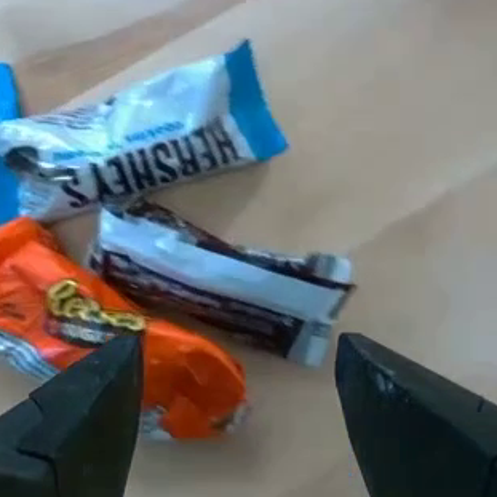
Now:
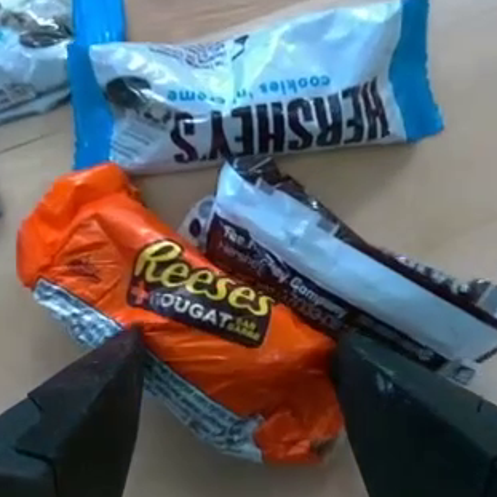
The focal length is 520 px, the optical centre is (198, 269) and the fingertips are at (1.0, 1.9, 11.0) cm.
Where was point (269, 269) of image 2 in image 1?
[152, 282]
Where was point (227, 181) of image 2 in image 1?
[105, 220]
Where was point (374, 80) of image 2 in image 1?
[218, 118]
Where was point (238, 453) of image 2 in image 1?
[152, 437]
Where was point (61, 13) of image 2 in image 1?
out of view
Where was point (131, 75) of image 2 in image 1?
[22, 145]
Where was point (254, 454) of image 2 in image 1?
[165, 437]
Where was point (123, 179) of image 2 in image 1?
[36, 228]
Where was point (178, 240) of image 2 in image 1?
[78, 276]
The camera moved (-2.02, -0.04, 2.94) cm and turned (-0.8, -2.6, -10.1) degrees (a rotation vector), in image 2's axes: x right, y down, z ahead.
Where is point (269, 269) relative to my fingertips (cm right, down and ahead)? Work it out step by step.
In image 1: (152, 282)
Lens distortion: small
With the camera's turn undone = (152, 282) rotated by (0.8, 2.6, 10.1) degrees = (175, 269)
Shift in x = 175 - 269 = -94 px
Pixels from centre = 175 - 198 = -23 px
Depth = (focal length * move right - pixels from centre * move ahead) / shift = (520 * (-2.02) - (-23) * 2.94) / (-94) = (-1050.4 - (-67.62)) / (-94) = -982.78 / (-94) = 10.5 cm
Right of the camera = (x - centre x) * depth / focal length = (269 - 198) * 10.5 / 520 = 1.4 cm
Down from the camera = (y - centre y) * depth / focal length = (269 - 269) * 10.5 / 520 = 0.0 cm
Offset = (right, down, depth) - fingertips = (1.4, 0.0, 10.5) - (1.0, 1.9, 11.0) = (0.4, -1.9, -0.5) cm
Between the fingers? no
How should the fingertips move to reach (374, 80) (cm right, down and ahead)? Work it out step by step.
In image 1: (218, 118)
Lens distortion: small
With the camera's turn undone = (218, 118) rotated by (0.8, 2.6, 10.1) degrees = (269, 118)
Shift in x = 269 - 374 = -105 px
Pixels from centre = 269 - 198 = 71 px
Depth = (focal length * move right - pixels from centre * move ahead) / shift = (520 * (-2.02) - 71 * 2.94) / (-105) = (-1050.4 - 208.74) / (-105) = -1259.14 / (-105) = 12.0 cm
Right of the camera = (x - centre x) * depth / focal length = (374 - 198) * 12.0 / 520 = 4.1 cm
Down from the camera = (y - centre y) * depth / focal length = (80 - 269) * 12.0 / 520 = -4.4 cm
Offset = (right, down, depth) - fingertips = (4.1, -4.4, 12.0) - (1.0, 1.9, 11.0) = (3.1, -6.3, 1.0) cm
Between the fingers? no
